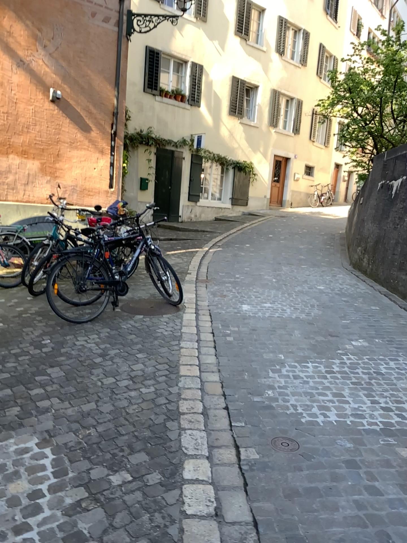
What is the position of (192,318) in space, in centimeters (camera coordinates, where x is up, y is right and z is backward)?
(-51, -12, -484)

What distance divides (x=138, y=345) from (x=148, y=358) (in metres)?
0.31

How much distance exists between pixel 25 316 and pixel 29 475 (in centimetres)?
284

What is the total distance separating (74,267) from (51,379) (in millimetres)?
1706

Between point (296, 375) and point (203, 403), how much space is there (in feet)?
3.02

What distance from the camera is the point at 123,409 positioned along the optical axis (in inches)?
112

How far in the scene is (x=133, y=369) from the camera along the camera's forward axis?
11.4 ft

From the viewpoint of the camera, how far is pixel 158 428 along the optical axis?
262cm

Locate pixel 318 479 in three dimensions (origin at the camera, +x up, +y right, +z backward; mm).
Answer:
(-1059, 575, -2301)

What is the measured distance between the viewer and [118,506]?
1.99 m

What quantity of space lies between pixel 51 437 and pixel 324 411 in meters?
1.72

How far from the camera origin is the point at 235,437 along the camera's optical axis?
2.65 metres

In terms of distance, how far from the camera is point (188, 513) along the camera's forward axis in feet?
6.43

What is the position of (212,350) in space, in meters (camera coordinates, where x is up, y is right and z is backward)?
(-0.70, 0.07, -4.00)

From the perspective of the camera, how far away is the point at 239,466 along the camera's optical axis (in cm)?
237

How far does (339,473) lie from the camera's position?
236cm

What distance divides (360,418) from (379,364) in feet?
3.36

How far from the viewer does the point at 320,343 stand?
4.33m
